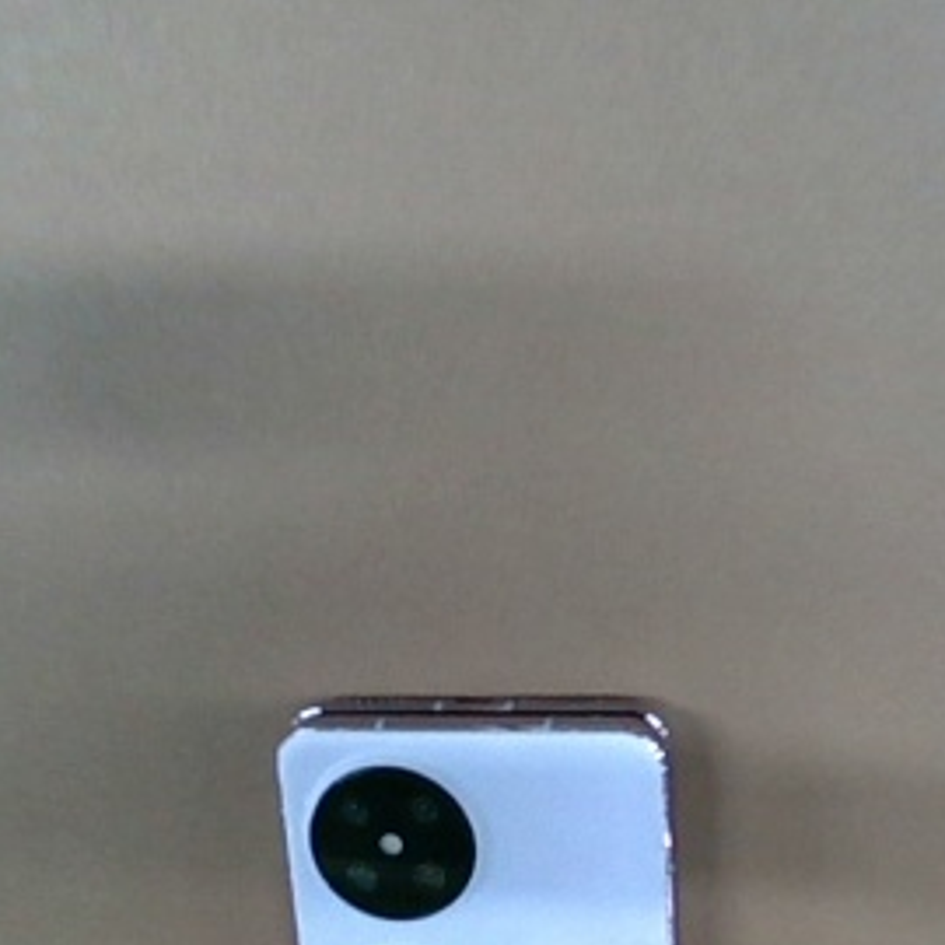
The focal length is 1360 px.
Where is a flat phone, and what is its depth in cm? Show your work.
Location: (498, 911)
Opposite edges: (295, 911), (673, 911)
Size in pixels = 673 - 295 = 378 px
Actual size: about 7.1 cm
Distance from the camera = focal length * actual size / size in pixels = 1360 * 7.1 / 378 = 25.5 cm
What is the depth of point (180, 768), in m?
0.270
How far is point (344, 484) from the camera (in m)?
0.249
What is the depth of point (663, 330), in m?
0.234
